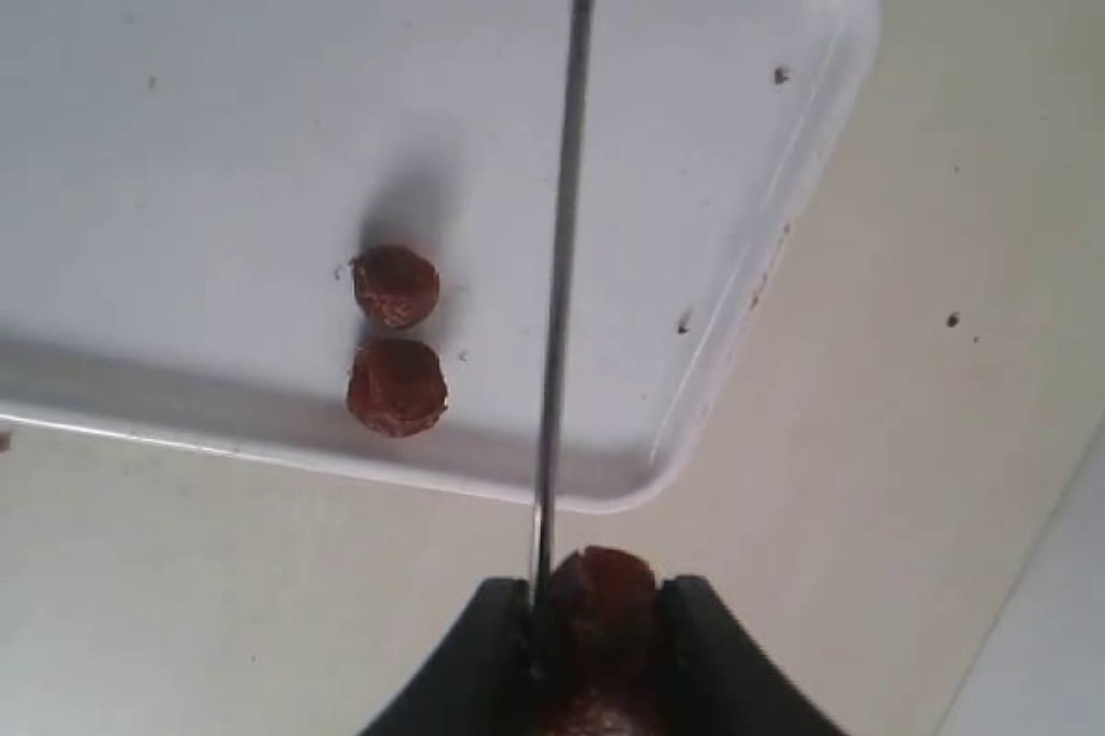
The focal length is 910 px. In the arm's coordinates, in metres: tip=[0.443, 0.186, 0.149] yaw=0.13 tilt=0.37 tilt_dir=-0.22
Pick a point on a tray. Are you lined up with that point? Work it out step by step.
Tray: at (211, 142)
Spot straight below the gripper: (599, 647)
Offset right in the image ~ -0.040 m
Offset up in the image ~ 0.033 m
Image right, in the arm's axes = (cos(yaw), sin(yaw)) = (cos(0.13), sin(0.13)) = (0.992, 0.130)
Image up, in the arm's axes = (-sin(yaw), cos(yaw)) = (-0.130, 0.992)
Move = offset right * image right + offset up * image up = -0.040 * (0.992, 0.130) + 0.033 * (-0.130, 0.992) = (-0.044, 0.028) m
Goal = tip + move = (0.443, 0.186) + (-0.044, 0.028) = (0.399, 0.214) m
Length of the move = sqrt((-0.044)**2 + 0.028**2) = 0.052 m
Lined up (within 0.02 m)? 0.052 >= 0.02, so no
